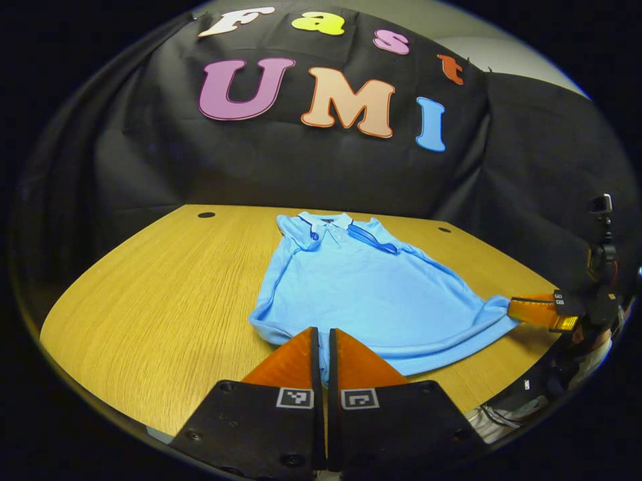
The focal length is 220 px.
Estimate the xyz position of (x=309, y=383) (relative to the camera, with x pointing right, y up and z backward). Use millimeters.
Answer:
(-6, -74, -77)

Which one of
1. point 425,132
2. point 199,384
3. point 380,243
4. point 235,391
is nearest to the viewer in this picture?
point 235,391

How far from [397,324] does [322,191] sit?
584mm

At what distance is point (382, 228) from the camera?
529 millimetres

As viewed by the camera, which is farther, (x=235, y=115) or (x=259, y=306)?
(x=235, y=115)

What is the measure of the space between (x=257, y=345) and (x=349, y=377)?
146 mm

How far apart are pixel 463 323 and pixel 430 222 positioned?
24.37 inches

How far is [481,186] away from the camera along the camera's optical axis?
73.1 centimetres

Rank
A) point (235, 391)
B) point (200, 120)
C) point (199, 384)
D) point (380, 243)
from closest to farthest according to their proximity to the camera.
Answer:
point (235, 391), point (199, 384), point (380, 243), point (200, 120)

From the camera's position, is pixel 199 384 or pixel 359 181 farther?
pixel 359 181

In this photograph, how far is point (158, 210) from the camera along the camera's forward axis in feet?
1.989

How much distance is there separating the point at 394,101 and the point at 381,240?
63.0 centimetres

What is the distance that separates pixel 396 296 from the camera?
290 mm

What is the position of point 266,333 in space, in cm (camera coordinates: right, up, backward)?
(-5.1, -9.7, -17.7)

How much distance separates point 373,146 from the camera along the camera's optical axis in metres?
0.675

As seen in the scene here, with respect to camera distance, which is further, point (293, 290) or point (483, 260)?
point (483, 260)

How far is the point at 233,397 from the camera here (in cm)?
5.7

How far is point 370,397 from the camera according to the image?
2.38 inches

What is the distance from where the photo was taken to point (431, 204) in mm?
795

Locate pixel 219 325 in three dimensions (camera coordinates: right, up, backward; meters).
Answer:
(-0.119, -0.111, -0.209)

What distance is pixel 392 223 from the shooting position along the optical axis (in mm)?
657

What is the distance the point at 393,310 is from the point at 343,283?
0.090 meters

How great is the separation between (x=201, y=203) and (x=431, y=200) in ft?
2.901
